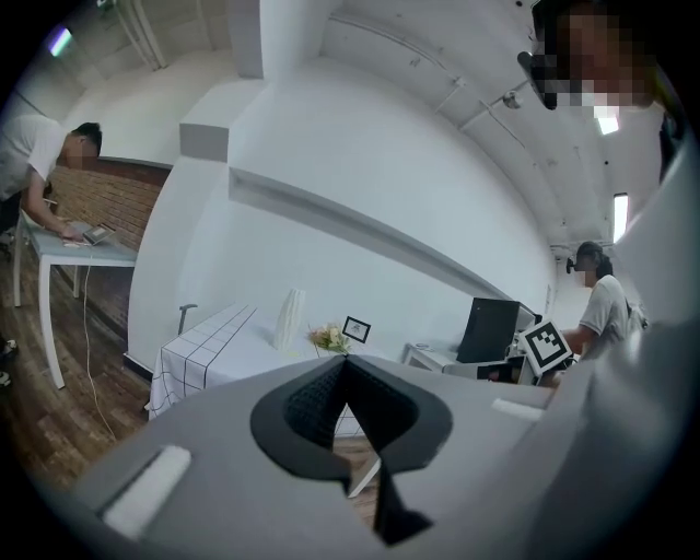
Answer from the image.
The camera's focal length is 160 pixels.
**Question:** I'm trying to figure out how much farther back the flowers at pixel [327, 339] is than point [266, 351]. Any idea? (Unit: m)
**Answer:** 0.186

